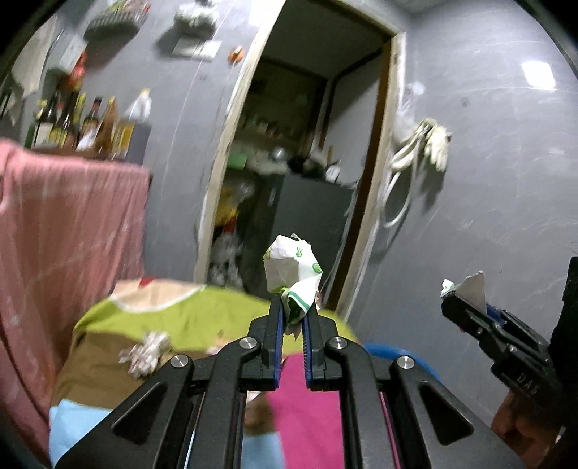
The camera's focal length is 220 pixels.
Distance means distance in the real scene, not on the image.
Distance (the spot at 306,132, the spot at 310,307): 221 centimeters
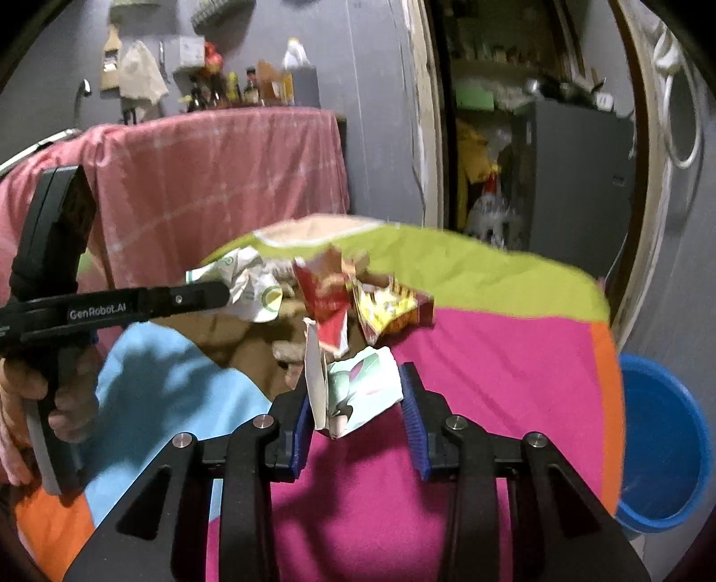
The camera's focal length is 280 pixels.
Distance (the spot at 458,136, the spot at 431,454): 164 centimeters
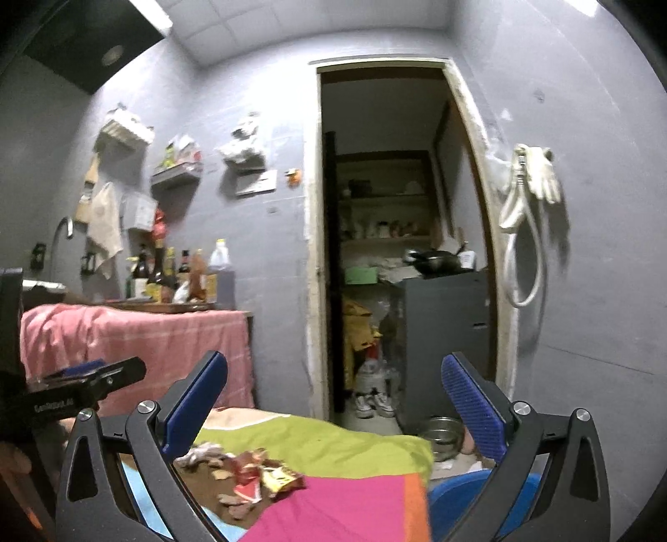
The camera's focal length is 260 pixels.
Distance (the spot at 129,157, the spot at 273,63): 91 centimeters
